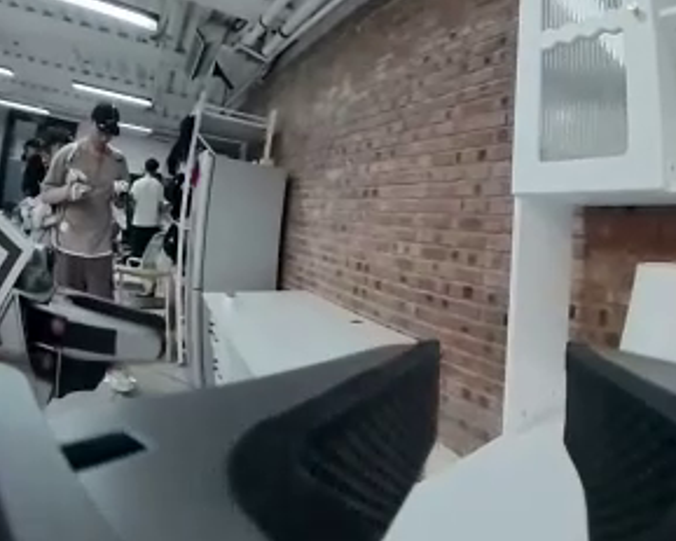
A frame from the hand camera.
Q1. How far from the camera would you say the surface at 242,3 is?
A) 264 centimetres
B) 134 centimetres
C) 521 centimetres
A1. A)

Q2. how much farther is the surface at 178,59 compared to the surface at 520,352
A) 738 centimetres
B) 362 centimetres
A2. B)

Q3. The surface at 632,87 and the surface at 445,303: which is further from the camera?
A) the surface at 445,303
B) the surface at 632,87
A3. A)

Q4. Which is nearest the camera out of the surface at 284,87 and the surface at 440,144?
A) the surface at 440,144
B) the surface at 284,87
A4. A)

